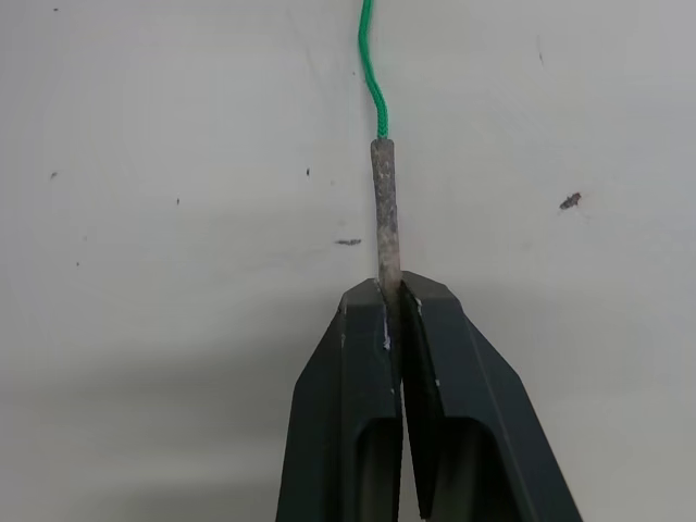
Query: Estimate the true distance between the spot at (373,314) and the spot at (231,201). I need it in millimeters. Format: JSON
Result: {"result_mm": 50}
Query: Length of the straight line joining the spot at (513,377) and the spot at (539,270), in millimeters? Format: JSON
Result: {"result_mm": 49}
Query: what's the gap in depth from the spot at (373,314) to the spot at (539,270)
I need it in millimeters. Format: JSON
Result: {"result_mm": 32}
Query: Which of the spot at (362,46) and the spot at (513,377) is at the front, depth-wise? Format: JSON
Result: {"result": "spot at (513,377)"}
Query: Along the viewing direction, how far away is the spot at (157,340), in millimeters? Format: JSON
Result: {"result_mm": 96}
